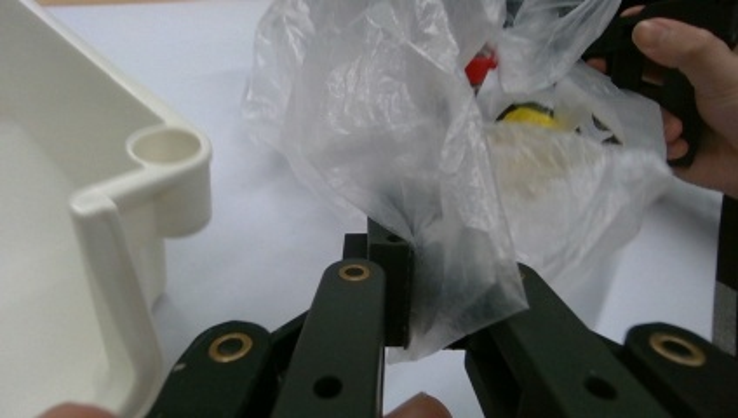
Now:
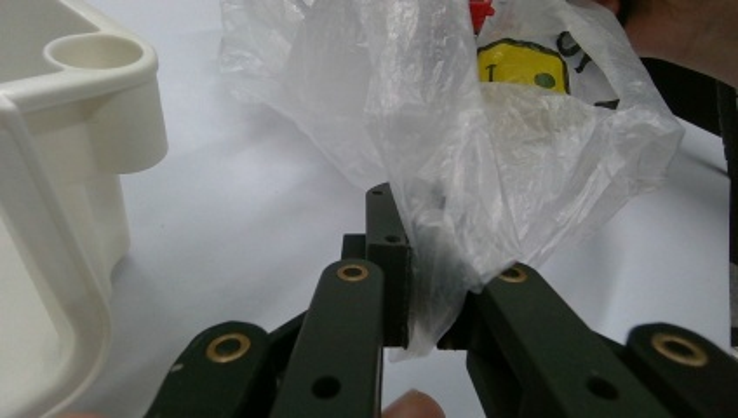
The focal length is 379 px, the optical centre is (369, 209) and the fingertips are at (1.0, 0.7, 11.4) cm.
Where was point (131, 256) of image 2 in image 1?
[167, 294]
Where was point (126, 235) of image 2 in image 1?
[164, 277]
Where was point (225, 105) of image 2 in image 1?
[245, 145]
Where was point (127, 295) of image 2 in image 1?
[163, 329]
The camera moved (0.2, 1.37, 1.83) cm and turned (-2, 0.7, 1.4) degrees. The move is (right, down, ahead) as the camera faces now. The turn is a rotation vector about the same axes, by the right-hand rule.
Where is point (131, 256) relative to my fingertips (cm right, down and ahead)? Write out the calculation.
In image 1: (167, 294)
Lens distortion: small
With the camera's turn undone = (167, 294) rotated by (2, -0.7, -1.4) degrees = (165, 286)
Shift in x = 165 − 131 = 34 px
Pixels from centre = 165 − 369 = -204 px
Depth = (focal length × move right − pixels from centre × move ahead) ÷ shift = (379 × 0.2 − (-204) × 1.83) ÷ 34 = (75.8 − (-373.32)) ÷ 34 = 449.12 ÷ 34 = 13.2 cm
Right of the camera = (x − centre x) × depth ÷ focal length = (131 − 369) × 13.2 ÷ 379 = -8.3 cm
Down from the camera = (y − centre y) × depth ÷ focal length = (256 − 209) × 13.2 ÷ 379 = 1.6 cm
Offset = (right, down, depth) − fingertips = (-8.3, 1.6, 13.2) − (1.0, 0.7, 11.4) = (-9.3, 0.9, 1.8) cm
Between the fingers? no
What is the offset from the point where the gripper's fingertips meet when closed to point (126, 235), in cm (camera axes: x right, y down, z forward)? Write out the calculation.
In image 1: (164, 277)
Lens distortion: small
With the camera's turn undone = (164, 277) rotated by (2, -0.7, -1.4) degrees = (161, 269)
Shift in x = 161 − 126 = 35 px
Pixels from centre = 161 − 369 = -208 px
Depth = (focal length × move right − pixels from centre × move ahead) ÷ shift = (379 × 0.2 − (-208) × 1.83) ÷ 35 = (75.8 − (-380.64)) ÷ 35 = 456.44 ÷ 35 = 13.0 cm
Right of the camera = (x − centre x) × depth ÷ focal length = (126 − 369) × 13.0 ÷ 379 = -8.3 cm
Down from the camera = (y − centre y) × depth ÷ focal length = (235 − 209) × 13.0 ÷ 379 = 0.9 cm
Offset = (right, down, depth) − fingertips = (-8.3, 0.9, 13.0) − (1.0, 0.7, 11.4) = (-9.3, 0.2, 1.6) cm
Between the fingers? no
